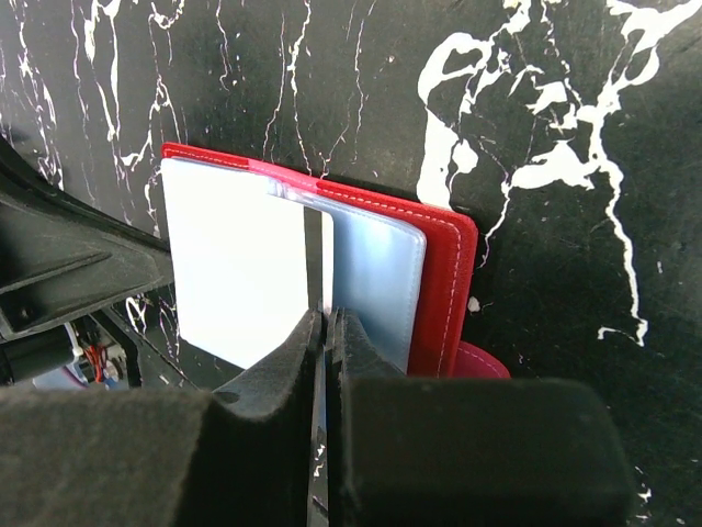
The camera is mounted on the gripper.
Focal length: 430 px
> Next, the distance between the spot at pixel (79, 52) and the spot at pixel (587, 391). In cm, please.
30.1 cm
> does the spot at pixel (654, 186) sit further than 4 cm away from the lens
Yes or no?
yes
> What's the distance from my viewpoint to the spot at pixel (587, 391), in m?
0.035 m
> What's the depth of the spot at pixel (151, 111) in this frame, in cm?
21.2 cm
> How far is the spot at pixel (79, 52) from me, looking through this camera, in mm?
242 mm
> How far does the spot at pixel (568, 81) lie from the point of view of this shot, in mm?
98 mm
